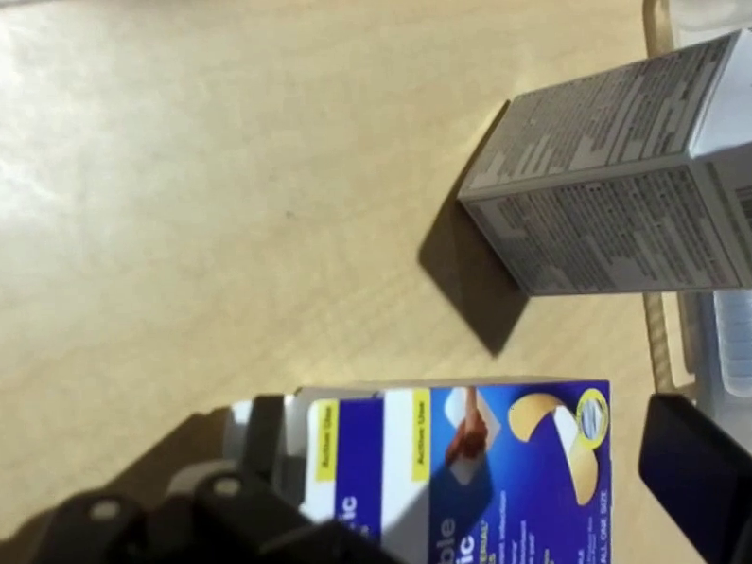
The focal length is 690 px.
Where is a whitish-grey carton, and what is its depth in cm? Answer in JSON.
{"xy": [601, 188], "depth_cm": 18.8}
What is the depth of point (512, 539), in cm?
18.8
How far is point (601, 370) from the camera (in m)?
0.289
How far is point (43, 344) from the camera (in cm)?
14.4
